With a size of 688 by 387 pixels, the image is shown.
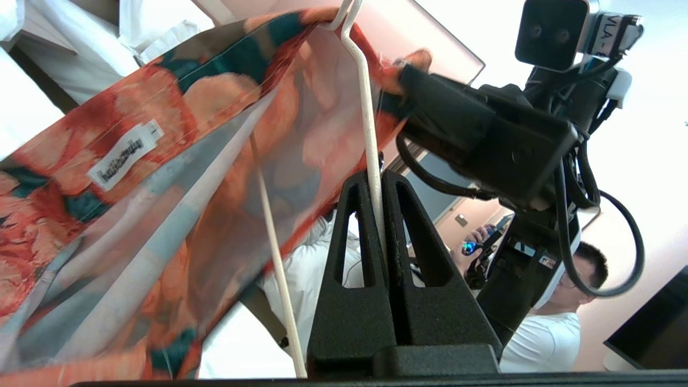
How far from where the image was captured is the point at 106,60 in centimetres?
124.3

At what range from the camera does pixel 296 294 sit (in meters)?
1.290

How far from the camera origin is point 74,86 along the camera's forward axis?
4.117 ft

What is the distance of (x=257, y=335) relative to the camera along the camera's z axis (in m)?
0.722

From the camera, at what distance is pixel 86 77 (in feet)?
4.115

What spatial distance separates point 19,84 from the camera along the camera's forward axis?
0.814 meters
